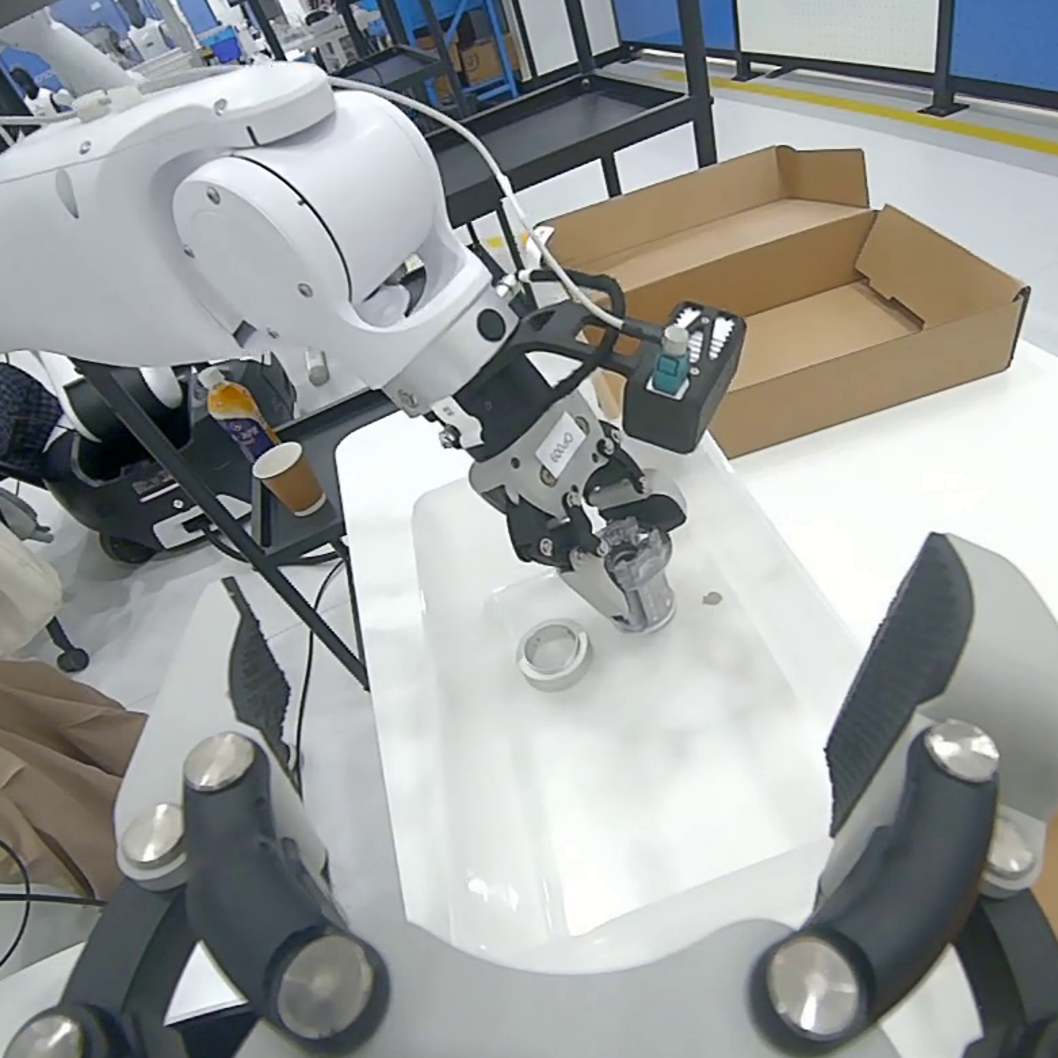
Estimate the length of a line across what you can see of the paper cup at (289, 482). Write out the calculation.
True size ≈ 12.4 cm
Opposite edges: (272, 448), (306, 515)
Size in pixels = √((306 − 272)² + (515 − 448)²) = 75 px
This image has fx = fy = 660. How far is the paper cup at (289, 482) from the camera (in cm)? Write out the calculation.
Depth = focal length × true size ÷ size in pixels = 660 × 12.4 ÷ 75 = 109.1 cm
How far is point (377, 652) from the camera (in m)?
0.47
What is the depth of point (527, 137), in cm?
90.8
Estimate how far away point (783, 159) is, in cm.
78.2
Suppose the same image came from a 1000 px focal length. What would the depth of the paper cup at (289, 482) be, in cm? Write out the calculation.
Depth = focal length × true size ÷ size in pixels = 1000 × 12.4 ÷ 75 = 165.3 cm
